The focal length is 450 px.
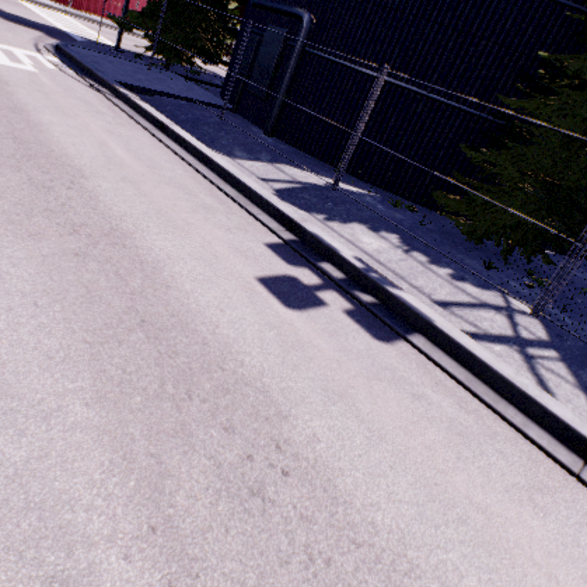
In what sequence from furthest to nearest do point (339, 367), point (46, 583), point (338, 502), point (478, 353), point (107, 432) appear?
point (478, 353)
point (339, 367)
point (338, 502)
point (107, 432)
point (46, 583)

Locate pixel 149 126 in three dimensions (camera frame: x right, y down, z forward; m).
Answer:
(-3.54, -4.10, 10.33)

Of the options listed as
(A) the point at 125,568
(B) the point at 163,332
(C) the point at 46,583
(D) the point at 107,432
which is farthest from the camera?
(B) the point at 163,332

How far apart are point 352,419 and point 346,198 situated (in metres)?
7.63

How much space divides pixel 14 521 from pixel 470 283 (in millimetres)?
8246

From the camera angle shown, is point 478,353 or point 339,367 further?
point 478,353

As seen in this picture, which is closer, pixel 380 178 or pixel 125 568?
pixel 125 568

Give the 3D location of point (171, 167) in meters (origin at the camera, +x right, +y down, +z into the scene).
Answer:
(-2.46, -2.55, 8.62)

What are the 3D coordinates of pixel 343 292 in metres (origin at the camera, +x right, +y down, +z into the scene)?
(0.73, -0.06, 6.75)

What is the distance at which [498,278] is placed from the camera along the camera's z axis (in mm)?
9950

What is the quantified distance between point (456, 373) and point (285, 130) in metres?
11.0

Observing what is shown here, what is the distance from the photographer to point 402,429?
15.2 feet

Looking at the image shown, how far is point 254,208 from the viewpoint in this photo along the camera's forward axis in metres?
8.18

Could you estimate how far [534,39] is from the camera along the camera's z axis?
11.3m

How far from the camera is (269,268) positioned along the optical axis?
648 cm

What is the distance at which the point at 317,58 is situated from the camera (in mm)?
13282

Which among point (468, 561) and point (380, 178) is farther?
point (380, 178)

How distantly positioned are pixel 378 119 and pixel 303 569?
12.3 meters

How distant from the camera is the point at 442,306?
8.26 meters

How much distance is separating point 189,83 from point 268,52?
501 centimetres

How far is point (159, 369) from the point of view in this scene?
3.99 meters

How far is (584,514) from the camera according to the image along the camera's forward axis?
467 centimetres

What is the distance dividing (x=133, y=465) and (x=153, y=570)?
2.19 feet
